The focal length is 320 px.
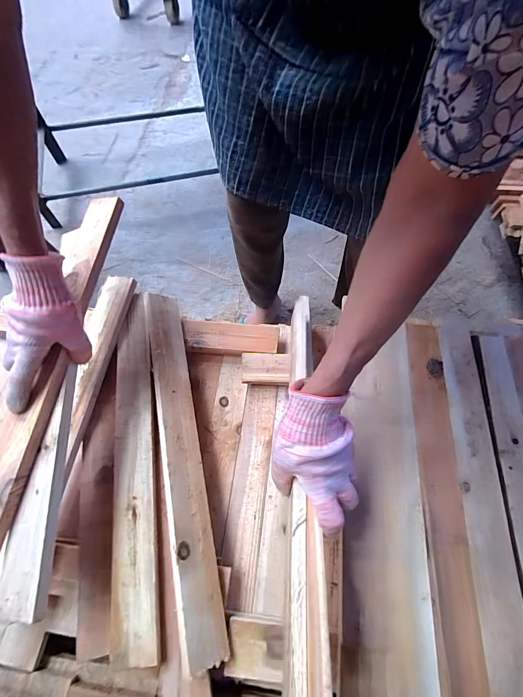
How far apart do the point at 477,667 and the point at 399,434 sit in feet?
0.82

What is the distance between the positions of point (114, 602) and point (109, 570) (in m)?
0.04

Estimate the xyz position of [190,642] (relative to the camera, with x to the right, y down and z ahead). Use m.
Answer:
(-0.078, 0.323, 0.348)

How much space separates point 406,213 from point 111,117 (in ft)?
5.69

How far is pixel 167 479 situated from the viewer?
1.384 ft

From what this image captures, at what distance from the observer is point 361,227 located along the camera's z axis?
21.38 inches

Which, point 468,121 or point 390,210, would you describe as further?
point 390,210

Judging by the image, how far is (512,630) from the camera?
14.09 inches

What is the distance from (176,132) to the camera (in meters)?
1.39

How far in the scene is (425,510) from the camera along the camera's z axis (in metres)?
0.41

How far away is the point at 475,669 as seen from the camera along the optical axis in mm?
341

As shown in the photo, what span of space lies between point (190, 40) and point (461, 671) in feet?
8.53

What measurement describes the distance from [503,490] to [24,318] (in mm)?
623

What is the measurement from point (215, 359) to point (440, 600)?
446 millimetres

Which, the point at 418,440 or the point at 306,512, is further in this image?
the point at 418,440

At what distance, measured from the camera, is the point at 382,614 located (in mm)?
367

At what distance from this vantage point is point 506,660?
0.35 meters

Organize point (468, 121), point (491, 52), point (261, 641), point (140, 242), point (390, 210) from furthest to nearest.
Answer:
point (140, 242), point (261, 641), point (390, 210), point (468, 121), point (491, 52)

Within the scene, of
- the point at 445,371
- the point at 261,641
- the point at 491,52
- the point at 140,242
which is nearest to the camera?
the point at 491,52

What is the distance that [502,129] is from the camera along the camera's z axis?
0.19 meters

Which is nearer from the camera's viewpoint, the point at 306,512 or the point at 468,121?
the point at 468,121

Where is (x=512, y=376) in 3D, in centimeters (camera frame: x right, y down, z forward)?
(38.7, 4.3, 49.4)

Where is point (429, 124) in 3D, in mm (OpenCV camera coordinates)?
(113, -151, 216)
